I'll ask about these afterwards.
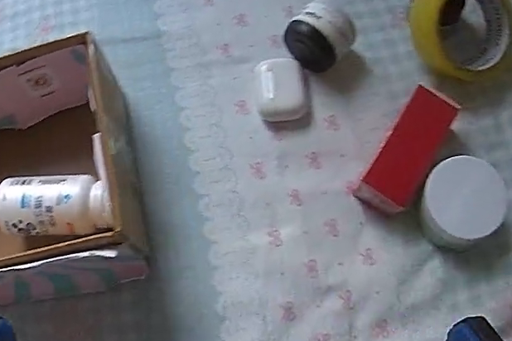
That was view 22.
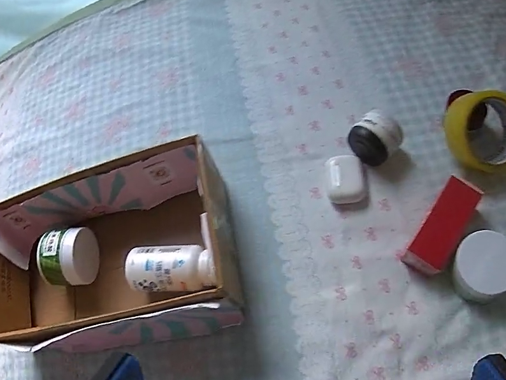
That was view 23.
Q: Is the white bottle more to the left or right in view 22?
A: left
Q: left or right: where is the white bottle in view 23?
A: left
